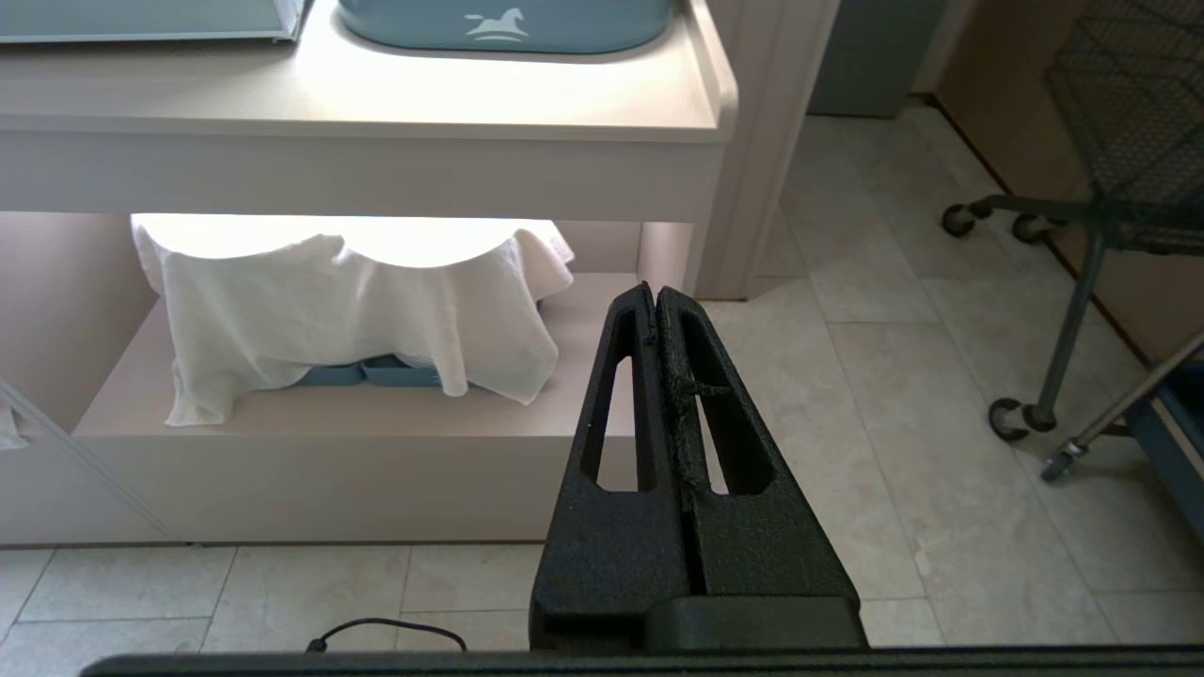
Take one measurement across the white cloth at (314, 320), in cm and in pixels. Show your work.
True size ≈ 47.2 cm
Edge pixels: (168, 320), (541, 320)
Size in pixels = 541 - 168 = 373 px
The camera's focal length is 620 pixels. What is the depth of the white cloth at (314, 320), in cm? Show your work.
Distance from the camera = focal length × true size / size in pixels = 620 × 47.2 / 373 = 78.5 cm
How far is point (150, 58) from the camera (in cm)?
52.9
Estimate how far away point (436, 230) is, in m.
0.76
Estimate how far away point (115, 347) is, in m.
0.90
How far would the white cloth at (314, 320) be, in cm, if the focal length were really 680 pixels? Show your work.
Distance from the camera = focal length × true size / size in pixels = 680 × 47.2 / 373 = 86.0 cm
